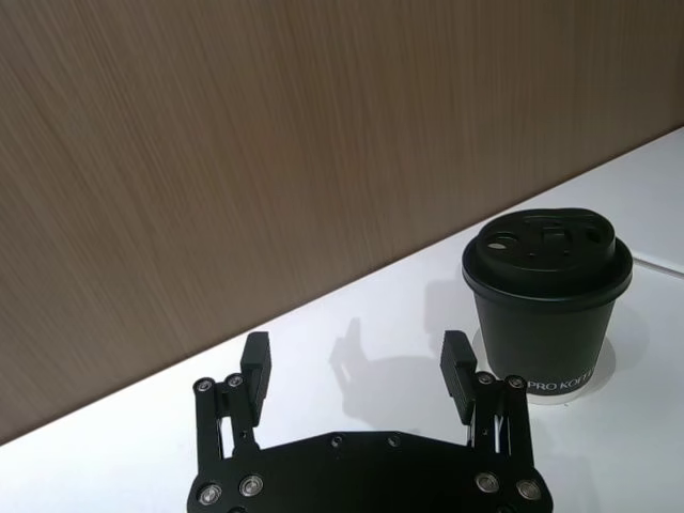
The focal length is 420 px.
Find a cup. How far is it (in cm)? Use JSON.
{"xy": [547, 299], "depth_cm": 20.4}
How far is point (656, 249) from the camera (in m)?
0.374
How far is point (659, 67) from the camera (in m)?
0.541
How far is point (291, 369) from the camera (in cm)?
34.3
